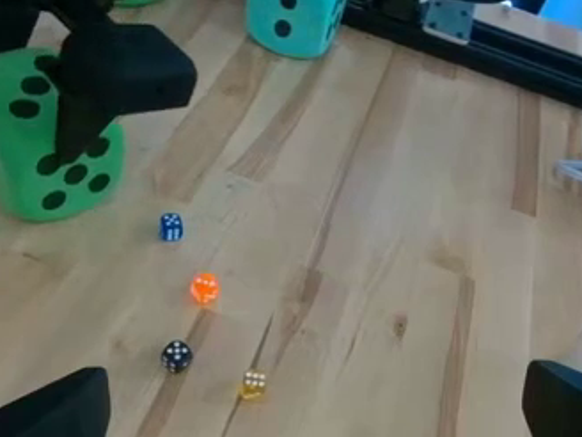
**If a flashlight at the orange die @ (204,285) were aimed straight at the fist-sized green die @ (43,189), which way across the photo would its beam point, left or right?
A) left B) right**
A)

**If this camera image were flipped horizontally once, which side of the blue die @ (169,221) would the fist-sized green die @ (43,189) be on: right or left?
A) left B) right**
B)

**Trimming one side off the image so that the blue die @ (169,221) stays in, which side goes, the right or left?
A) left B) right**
B)

